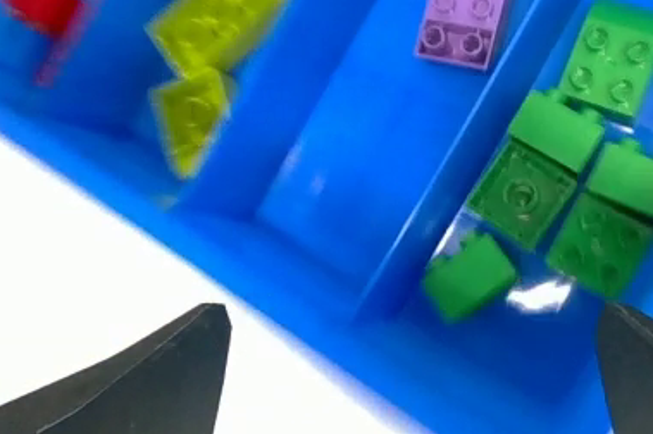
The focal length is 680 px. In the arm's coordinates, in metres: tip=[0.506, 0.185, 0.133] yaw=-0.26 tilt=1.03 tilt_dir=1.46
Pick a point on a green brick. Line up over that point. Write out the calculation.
Green brick: at (464, 281)
Going straight down, the gripper lands at: (494, 322)
Error right in the image ≈ -0.007 m
Error up in the image ≈ 0.015 m
Image right, in the arm's axes = (cos(yaw), sin(yaw)) = (cos(-0.26), sin(-0.26)) = (0.966, -0.257)
Image up, in the arm's axes = (-sin(yaw), cos(yaw)) = (0.257, 0.966)
Move = error right · image right + error up · image up = -0.007 · (0.966, -0.257) + 0.015 · (0.257, 0.966) = (-0.003, 0.016) m
Target = tip + move = (0.506, 0.185) + (-0.003, 0.016) = (0.503, 0.201) m
Length of the move = √((-0.003)² + 0.016²) = 0.016 m
Lined up before moving (within 0.02 m)? 0.016 < 0.02, so yes
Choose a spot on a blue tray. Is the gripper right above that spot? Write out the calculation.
Blue tray: at (345, 162)
Going straight down, the gripper lands at: (494, 322)
Error right in the image ≈ -0.065 m
Error up in the image ≈ 0.071 m
Image right, in the arm's axes = (cos(yaw), sin(yaw)) = (cos(-0.26), sin(-0.26)) = (0.966, -0.257)
Image up, in the arm's axes = (-sin(yaw), cos(yaw)) = (0.257, 0.966)
Move = error right · image right + error up · image up = -0.065 · (0.966, -0.257) + 0.071 · (0.257, 0.966) = (-0.045, 0.085) m
Target = tip + move = (0.506, 0.185) + (-0.045, 0.085) = (0.461, 0.270) m
Length of the move = √((-0.045)² + 0.085²) = 0.096 m
Lined up (within 0.02 m)? 0.096 ≥ 0.02, so no
